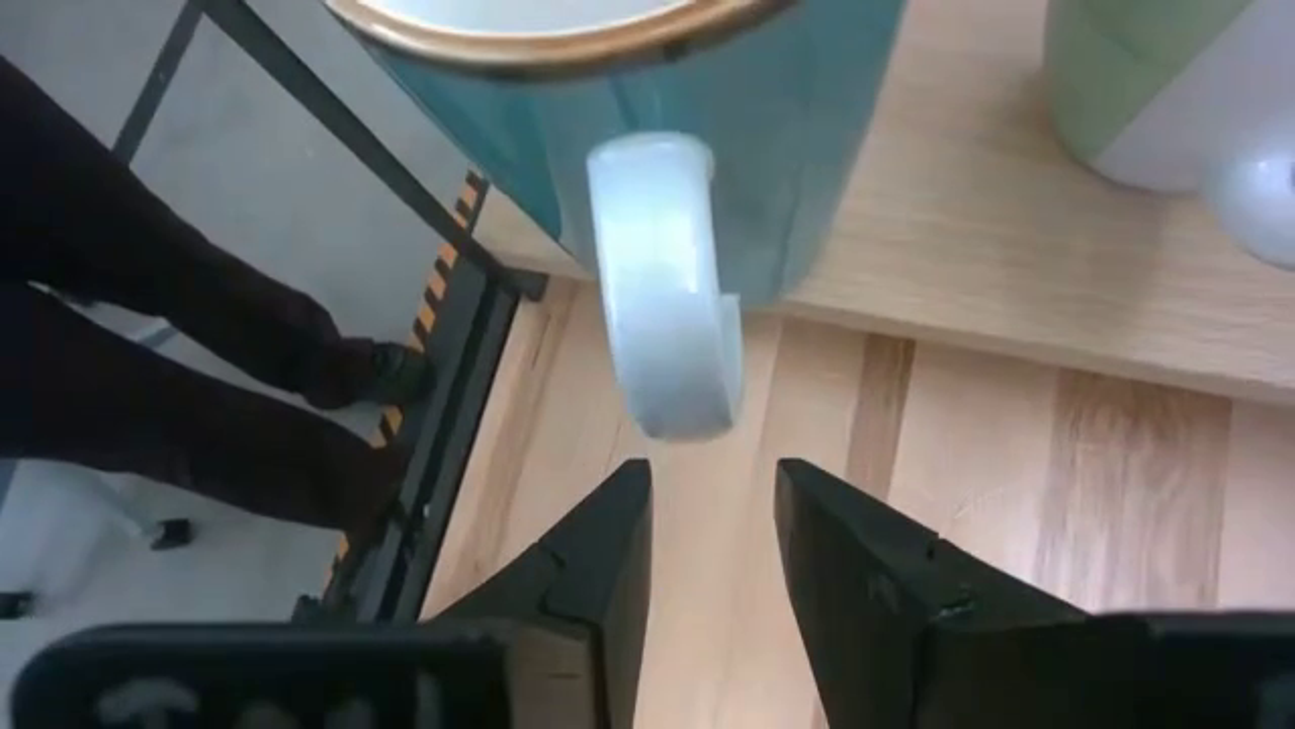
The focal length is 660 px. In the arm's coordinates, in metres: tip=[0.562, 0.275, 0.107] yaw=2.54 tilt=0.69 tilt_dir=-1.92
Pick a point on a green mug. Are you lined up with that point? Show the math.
Green mug: at (1162, 82)
Going straight down, the gripper lands at: (713, 479)
Offset right in the image ≈ 0.090 m
Offset up in the image ≈ 0.078 m
Image right, in the arm's axes = (cos(yaw), sin(yaw)) = (cos(2.54), sin(2.54)) = (-0.824, 0.566)
Image up, in the arm's axes = (-sin(yaw), cos(yaw)) = (-0.566, -0.824)
Move = offset right × image right + offset up × image up = 0.090 × (-0.824, 0.566) + 0.078 × (-0.566, -0.824) = (-0.118, -0.013) m
New position = tip + move = (0.562, 0.275) + (-0.118, -0.013) = (0.444, 0.262) m
Distance to move = √((-0.118)² + (-0.013)²) = 0.119 m
Lined up (within 0.02 m)? 0.119 ≥ 0.02, so no
